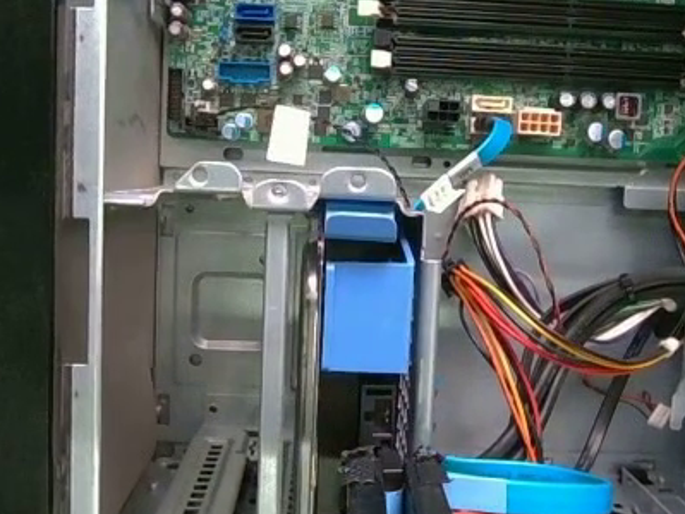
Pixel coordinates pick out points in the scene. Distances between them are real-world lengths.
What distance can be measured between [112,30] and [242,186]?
111 millimetres

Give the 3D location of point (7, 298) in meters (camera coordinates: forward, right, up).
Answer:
(0.143, -0.070, -0.009)

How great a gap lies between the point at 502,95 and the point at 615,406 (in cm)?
15.1

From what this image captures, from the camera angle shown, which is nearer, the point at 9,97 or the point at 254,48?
the point at 9,97

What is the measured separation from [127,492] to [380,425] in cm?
13.2

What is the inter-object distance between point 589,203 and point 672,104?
5.7 centimetres

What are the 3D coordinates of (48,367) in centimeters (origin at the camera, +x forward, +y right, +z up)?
(14.5, -6.2, -2.3)

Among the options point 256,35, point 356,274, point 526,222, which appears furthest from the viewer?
point 526,222

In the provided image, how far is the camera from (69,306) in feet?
0.49

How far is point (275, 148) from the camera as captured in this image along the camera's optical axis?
9.33 inches

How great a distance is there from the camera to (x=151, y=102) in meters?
0.28

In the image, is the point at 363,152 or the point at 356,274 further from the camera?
the point at 363,152

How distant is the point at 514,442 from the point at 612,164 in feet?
0.45

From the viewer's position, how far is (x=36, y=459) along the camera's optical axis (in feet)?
0.48

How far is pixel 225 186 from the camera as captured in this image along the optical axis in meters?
0.16

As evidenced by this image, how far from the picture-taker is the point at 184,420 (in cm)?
32.4

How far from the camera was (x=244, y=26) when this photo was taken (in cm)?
28.4

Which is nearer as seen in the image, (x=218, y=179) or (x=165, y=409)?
(x=218, y=179)

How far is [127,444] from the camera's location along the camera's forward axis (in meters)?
0.26

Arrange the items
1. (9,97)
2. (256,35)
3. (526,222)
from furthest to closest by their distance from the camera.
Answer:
(526,222), (256,35), (9,97)

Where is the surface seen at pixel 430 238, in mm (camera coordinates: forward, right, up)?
(313, 40, 9)

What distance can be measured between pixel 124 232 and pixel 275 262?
11.1cm

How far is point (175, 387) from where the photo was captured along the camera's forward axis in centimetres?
32.2
